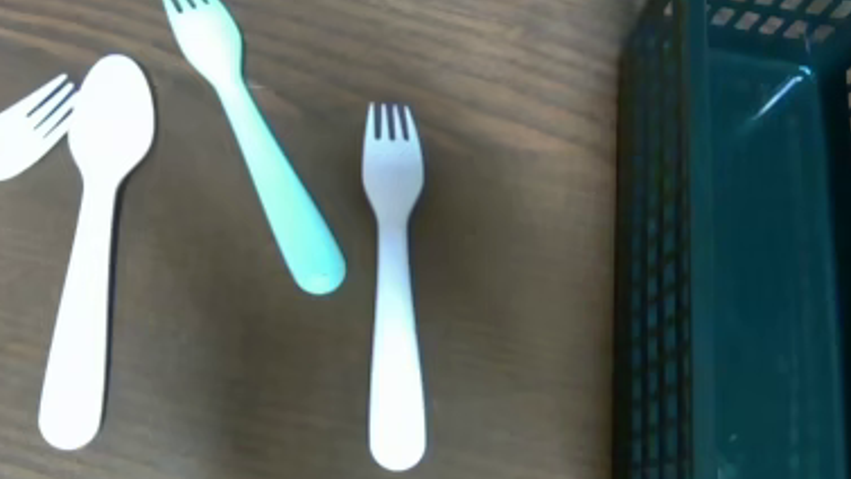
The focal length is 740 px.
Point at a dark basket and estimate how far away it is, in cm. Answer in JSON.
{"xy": [845, 439], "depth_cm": 31.0}
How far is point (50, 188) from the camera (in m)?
0.298
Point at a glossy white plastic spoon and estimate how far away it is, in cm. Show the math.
Position in the image: (111, 127)
Edges: (54, 445), (125, 56)
Size in the image = √((125 − 54)² + (445 − 56)²) = 395 px
Physical size ≈ 16.6 cm
Depth = focal length × physical size ÷ size in the image = 740 × 16.6 ÷ 395 = 31.1 cm
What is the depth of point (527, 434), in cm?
29.8
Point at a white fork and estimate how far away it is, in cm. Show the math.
Position in the image: (393, 163)
Edges: (392, 104), (395, 470)
Size in the image = √((395 − 392)² + (470 − 104)²) = 366 px
Physical size ≈ 15.9 cm
Depth = focal length × physical size ÷ size in the image = 740 × 15.9 ÷ 366 = 32.1 cm
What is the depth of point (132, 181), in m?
0.303
